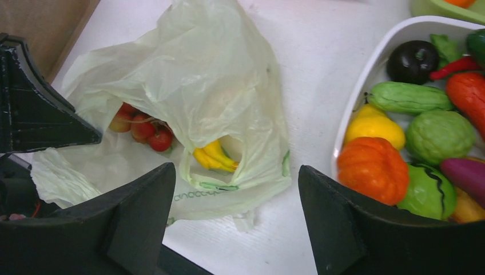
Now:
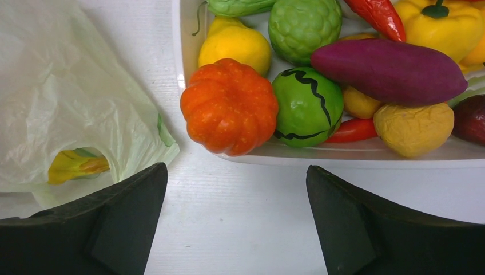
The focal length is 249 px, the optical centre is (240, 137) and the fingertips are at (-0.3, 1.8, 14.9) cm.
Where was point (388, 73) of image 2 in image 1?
out of view
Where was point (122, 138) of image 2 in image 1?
[261, 150]
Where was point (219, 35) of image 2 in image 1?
[374, 119]
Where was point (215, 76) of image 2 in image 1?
[378, 147]
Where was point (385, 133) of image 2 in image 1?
out of view
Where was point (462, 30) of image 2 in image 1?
out of view
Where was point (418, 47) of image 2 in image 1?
out of view
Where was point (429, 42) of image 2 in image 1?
out of view
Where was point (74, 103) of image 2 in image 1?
[255, 110]
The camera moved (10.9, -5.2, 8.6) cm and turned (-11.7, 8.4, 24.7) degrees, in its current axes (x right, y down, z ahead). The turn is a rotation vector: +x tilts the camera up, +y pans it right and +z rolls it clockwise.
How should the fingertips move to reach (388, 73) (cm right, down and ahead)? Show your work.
Match in image 1: out of view, so can't triangulate
Depth by eye: about 19.0 cm
Right of the camera = (x - centre x) * depth / focal length = (388 - 240) * 19.0 / 249 = 11.3 cm
Down from the camera = (y - centre y) * depth / focal length = (73 - 137) * 19.0 / 249 = -4.9 cm
From the fingertips = (right, down, depth) - fingertips = (11.3, -4.9, 19.0) - (-0.3, 1.8, 14.9) = (11.6, -6.7, 4.1) cm
Between the fingers? no
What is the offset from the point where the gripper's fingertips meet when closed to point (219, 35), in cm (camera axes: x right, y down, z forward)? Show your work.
Match in image 1: (374, 119)
Lens distortion: small
Corrected for the turn = (374, 119) rotated by (11.7, -8.4, -24.7) degrees = (307, 23)
Disparity in x = 307 - 219 = 88 px
Pixels from centre = 307 - 240 = 67 px
Depth = (focal length * move right - pixels from centre * move ahead) / disparity = (249 * 10.9 - 67 * 8.6) / 88 = (2714.1 - 576.2) / 88 = 2137.9 / 88 = 24.3 cm
Right of the camera = (x - centre x) * depth / focal length = (219 - 240) * 24.3 / 249 = -2.0 cm
Down from the camera = (y - centre y) * depth / focal length = (35 - 137) * 24.3 / 249 = -10.0 cm
From the fingertips = (right, down, depth) - fingertips = (-2.0, -10.0, 24.3) - (-0.3, 1.8, 14.9) = (-1.7, -11.8, 9.4) cm
Between the fingers? no
